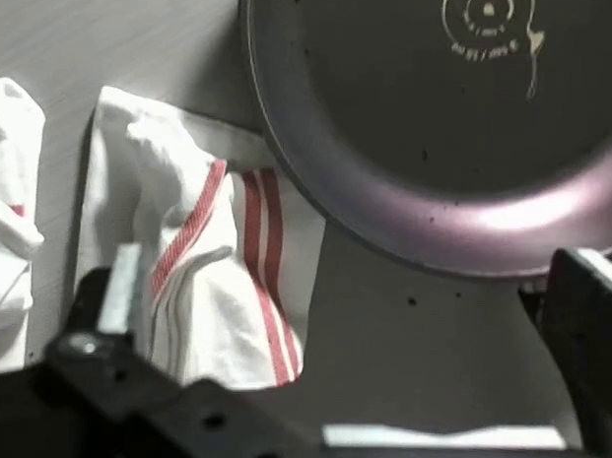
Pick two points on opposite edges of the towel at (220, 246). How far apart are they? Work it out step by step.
Real size ≈ 15.5 cm
Edge pixels: (80, 225), (318, 261)
Size in the image = √((318 − 80)² + (261 − 225)²) = 241 px
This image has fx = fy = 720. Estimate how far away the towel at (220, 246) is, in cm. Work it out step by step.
Distance = focal length × real size / size in the image = 720 × 15.5 / 241 = 46.3 cm
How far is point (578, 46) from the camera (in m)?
0.444
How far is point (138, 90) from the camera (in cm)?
46.1
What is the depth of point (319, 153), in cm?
44.3
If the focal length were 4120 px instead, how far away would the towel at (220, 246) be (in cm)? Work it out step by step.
Distance = focal length × real size / size in the image = 4120 × 15.5 / 241 = 265.0 cm
